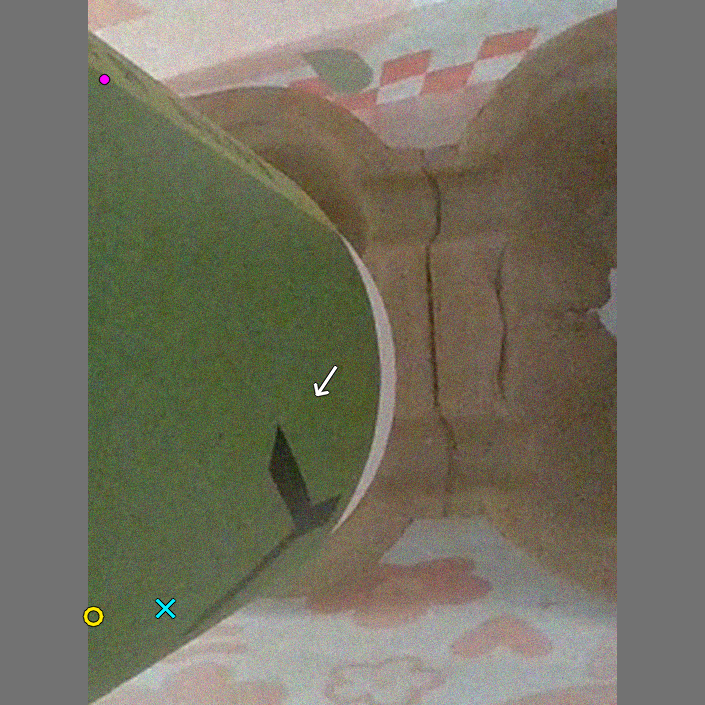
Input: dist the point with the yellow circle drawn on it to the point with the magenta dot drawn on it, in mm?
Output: ~44 mm
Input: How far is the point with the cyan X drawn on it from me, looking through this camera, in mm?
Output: ~75 mm
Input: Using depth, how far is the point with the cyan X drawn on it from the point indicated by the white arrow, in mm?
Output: ~28 mm
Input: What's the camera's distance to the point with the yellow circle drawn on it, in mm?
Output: ~65 mm
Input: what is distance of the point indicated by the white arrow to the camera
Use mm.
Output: ~93 mm
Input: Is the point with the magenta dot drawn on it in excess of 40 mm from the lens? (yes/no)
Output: yes
